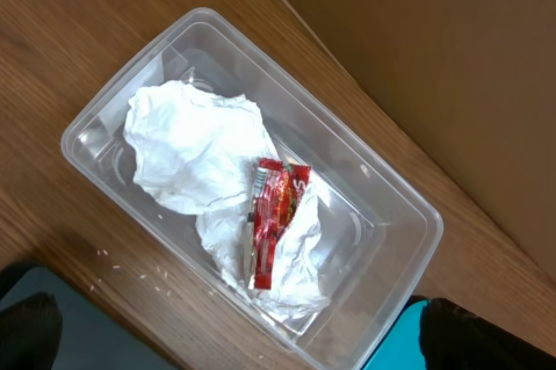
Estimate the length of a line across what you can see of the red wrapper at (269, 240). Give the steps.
True size ≈ 13.1 cm
Opposite edges: (261, 289), (284, 164)
Size in pixels = sqrt((284 - 261)^2 + (289 - 164)^2) = 127 px
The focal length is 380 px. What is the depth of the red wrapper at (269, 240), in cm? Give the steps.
Depth = focal length * true size / size in pixels = 380 * 13.1 / 127 = 39.2 cm
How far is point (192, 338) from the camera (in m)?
0.391
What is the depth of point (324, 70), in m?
0.478
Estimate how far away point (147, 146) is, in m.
0.388
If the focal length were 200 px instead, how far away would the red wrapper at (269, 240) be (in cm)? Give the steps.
Depth = focal length * true size / size in pixels = 200 * 13.1 / 127 = 20.6 cm
